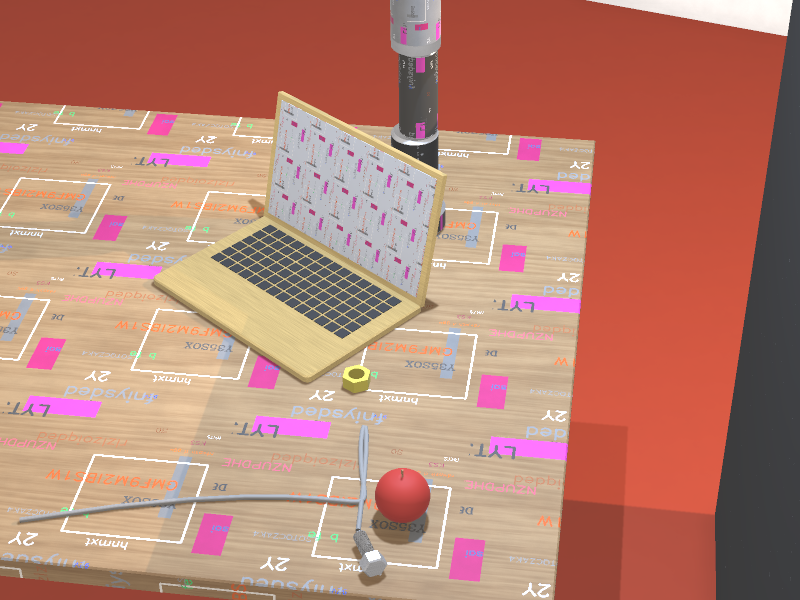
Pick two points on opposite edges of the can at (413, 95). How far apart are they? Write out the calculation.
Physical size ≈ 5.1 cm
Opposite edges: (399, 95), (437, 95)
Size in pixels = 437 − 399 = 38 px
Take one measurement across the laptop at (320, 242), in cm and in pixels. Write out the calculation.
Physical size ≈ 32.2 cm
Opposite edges: (252, 348), (385, 143)
Size in pixels = √((385 − 252)² + (348 − 143)²) = 244 px
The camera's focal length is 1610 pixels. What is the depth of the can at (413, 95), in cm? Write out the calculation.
Distance = focal length × physical size ÷ size in pixels = 1610 × 5.1 ÷ 38 = 216.1 cm
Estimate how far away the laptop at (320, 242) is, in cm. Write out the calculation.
Distance = focal length × physical size ÷ size in pixels = 1610 × 32.2 ÷ 244 = 212.5 cm
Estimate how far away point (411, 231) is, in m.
2.123
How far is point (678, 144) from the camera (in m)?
3.982
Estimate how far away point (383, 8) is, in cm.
458.3
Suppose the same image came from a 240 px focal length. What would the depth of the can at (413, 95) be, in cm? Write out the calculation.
Distance = focal length × physical size ÷ size in pixels = 240 × 5.1 ÷ 38 = 32.2 cm
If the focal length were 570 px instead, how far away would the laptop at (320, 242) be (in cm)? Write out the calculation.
Distance = focal length × physical size ÷ size in pixels = 570 × 32.2 ÷ 244 = 75.2 cm
